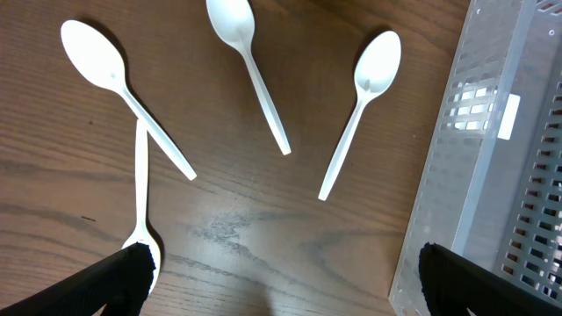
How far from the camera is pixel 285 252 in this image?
0.938 ft

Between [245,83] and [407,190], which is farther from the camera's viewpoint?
[407,190]

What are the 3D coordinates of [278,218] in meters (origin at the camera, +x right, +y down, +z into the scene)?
(-0.005, 0.059, 0.282)

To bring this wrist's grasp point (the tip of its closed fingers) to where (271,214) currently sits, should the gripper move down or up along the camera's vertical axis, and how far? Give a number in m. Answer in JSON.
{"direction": "down", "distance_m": 0.021}

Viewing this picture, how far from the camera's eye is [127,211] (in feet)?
0.888

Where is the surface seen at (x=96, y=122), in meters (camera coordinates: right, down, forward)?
(-0.173, -0.033, 0.261)

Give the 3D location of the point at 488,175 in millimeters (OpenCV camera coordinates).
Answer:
(211, 17, 291)

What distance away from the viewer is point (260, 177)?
0.908 ft

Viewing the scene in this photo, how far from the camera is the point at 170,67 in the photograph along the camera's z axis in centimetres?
26.1

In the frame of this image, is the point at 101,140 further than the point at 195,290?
No

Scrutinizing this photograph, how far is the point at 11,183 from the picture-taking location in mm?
261

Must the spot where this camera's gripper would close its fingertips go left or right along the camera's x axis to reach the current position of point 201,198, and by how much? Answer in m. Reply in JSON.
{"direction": "left", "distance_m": 0.078}

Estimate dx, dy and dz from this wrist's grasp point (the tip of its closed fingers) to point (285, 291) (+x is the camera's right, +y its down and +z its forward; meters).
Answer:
(0.003, 0.102, 0.195)

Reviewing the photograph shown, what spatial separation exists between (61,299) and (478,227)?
0.347m

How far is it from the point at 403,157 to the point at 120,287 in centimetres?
26.7

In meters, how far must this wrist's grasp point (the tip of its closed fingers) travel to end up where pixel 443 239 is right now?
0.185

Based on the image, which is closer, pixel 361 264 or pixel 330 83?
pixel 330 83

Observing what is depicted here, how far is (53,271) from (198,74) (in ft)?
0.773

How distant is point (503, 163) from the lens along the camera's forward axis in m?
0.290

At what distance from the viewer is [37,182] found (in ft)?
0.860

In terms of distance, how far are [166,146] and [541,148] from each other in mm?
365

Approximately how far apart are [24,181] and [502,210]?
0.472 metres

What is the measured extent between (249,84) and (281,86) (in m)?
0.030

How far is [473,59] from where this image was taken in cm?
24.3

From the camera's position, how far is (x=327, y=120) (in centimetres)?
27.6
